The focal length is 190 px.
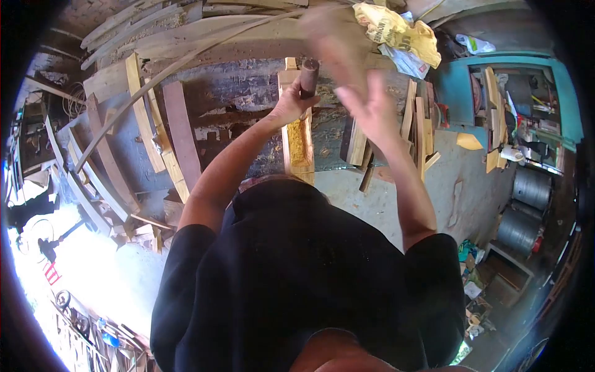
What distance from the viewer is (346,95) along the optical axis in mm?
247

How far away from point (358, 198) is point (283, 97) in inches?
50.68

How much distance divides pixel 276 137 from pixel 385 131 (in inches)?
15.29

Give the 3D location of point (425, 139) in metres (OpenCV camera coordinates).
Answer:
(0.547, -0.202, 0.664)

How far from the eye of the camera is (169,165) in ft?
1.693

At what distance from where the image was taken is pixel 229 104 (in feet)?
1.739

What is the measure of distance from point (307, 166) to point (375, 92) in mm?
369

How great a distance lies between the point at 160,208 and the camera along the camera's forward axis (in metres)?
1.178

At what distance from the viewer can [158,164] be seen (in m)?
0.503

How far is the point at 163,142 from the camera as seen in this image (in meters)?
0.491

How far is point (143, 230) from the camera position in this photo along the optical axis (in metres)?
1.121

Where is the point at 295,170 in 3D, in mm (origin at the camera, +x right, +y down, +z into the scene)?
(-8, -49, 570)

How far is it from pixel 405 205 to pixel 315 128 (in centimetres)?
39.7

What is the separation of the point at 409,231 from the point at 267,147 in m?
0.462

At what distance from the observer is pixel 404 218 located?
326 millimetres

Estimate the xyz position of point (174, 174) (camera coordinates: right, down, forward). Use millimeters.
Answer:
(-402, -39, 526)

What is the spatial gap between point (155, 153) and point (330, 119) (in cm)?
59.4

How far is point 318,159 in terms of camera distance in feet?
2.061
